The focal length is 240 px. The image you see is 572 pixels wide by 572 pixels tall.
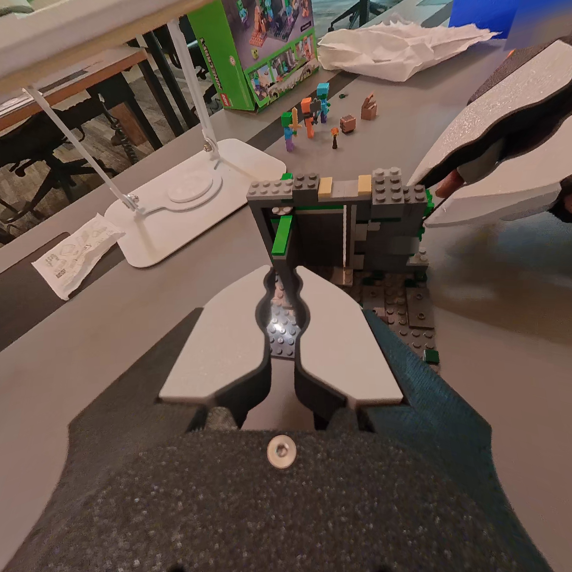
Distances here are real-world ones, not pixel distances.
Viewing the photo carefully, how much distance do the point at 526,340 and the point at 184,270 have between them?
28.7cm

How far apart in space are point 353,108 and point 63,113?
4.821 feet

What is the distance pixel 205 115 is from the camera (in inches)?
12.15

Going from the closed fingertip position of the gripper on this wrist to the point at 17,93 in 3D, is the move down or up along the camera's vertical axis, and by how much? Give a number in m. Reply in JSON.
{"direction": "up", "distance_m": 0.771}

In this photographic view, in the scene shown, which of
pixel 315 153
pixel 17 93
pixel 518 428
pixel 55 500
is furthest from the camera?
pixel 17 93

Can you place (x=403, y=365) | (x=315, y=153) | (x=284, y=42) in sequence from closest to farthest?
1. (x=403, y=365)
2. (x=315, y=153)
3. (x=284, y=42)

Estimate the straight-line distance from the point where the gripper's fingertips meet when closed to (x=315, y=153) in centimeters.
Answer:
25.0

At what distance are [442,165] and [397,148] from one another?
0.605ft

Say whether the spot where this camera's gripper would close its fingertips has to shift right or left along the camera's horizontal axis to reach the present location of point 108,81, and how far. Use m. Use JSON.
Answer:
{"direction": "left", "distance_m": 0.845}

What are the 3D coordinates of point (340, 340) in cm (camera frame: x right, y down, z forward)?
(1.8, 1.8, 8.1)

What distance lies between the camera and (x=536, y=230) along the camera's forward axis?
20.0 centimetres

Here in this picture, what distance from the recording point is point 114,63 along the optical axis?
107.3 cm

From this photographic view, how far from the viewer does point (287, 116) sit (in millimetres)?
304

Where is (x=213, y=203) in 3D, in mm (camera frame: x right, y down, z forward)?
(-90, -103, 299)

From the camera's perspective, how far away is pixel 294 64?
1.408 feet

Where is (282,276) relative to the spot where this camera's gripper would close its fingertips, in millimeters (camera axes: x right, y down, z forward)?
(-1, 3, 18)

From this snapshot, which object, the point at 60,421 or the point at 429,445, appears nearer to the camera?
the point at 429,445

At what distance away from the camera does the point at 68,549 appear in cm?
3.7

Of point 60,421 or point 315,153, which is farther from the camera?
point 315,153

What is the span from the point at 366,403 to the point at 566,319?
0.635 ft

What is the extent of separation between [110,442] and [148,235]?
0.932 feet

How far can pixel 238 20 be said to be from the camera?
342mm

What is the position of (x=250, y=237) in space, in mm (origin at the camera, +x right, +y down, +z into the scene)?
(-39, -53, 261)

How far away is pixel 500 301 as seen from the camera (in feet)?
0.57

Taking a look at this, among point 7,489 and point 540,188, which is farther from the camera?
point 7,489

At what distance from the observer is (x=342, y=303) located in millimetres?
98

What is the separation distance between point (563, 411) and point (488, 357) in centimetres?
4.1
